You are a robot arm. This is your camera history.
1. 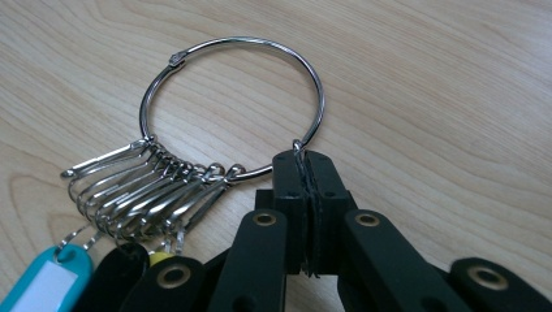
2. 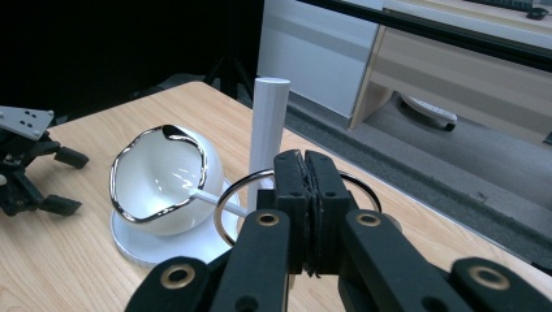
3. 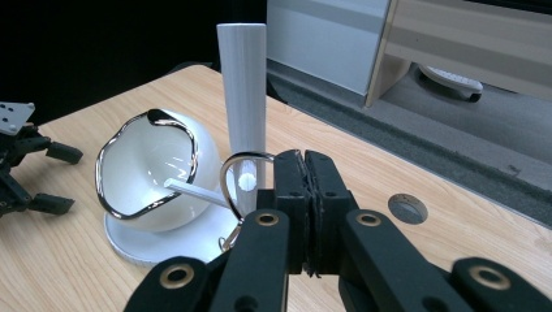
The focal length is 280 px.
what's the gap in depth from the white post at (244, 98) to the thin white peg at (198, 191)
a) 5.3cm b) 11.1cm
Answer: a) 5.3cm
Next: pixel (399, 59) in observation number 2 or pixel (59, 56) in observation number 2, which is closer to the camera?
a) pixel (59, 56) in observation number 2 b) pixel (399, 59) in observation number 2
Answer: a) pixel (59, 56) in observation number 2
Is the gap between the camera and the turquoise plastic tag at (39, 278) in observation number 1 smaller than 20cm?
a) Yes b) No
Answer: a) Yes
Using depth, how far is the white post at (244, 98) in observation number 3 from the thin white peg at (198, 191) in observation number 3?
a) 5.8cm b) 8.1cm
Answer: b) 8.1cm
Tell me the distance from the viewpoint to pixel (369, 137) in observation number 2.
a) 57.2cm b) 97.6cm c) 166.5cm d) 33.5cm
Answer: c) 166.5cm
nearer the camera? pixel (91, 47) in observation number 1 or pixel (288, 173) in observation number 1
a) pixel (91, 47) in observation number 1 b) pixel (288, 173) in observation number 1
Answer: b) pixel (288, 173) in observation number 1
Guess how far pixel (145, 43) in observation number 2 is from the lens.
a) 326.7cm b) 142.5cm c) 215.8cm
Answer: b) 142.5cm
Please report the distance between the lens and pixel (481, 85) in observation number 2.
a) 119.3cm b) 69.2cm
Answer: a) 119.3cm
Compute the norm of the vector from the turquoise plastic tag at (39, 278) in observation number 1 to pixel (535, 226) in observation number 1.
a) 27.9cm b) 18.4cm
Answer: b) 18.4cm
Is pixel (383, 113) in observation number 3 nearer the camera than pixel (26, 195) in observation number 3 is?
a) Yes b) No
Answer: b) No
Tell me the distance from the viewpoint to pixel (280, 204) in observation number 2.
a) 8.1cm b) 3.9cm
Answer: a) 8.1cm
